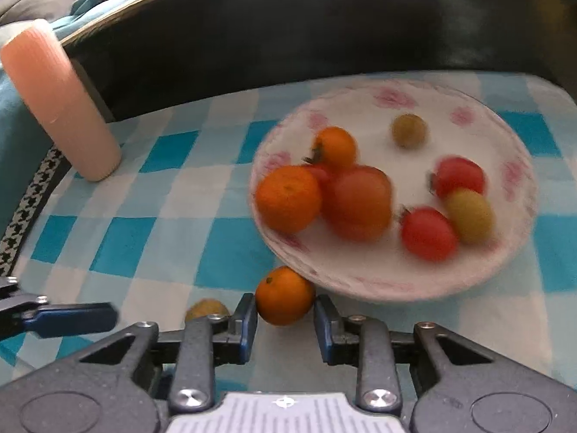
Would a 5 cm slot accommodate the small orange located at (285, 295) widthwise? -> Yes
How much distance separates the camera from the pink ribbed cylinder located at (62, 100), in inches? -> Approx. 9.2 in
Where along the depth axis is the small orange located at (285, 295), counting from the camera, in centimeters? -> Approx. 13.7 cm
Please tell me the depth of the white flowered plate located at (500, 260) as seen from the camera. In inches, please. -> Approx. 5.1 in
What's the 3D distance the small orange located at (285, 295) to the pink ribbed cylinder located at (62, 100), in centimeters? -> Approx. 27.3 cm
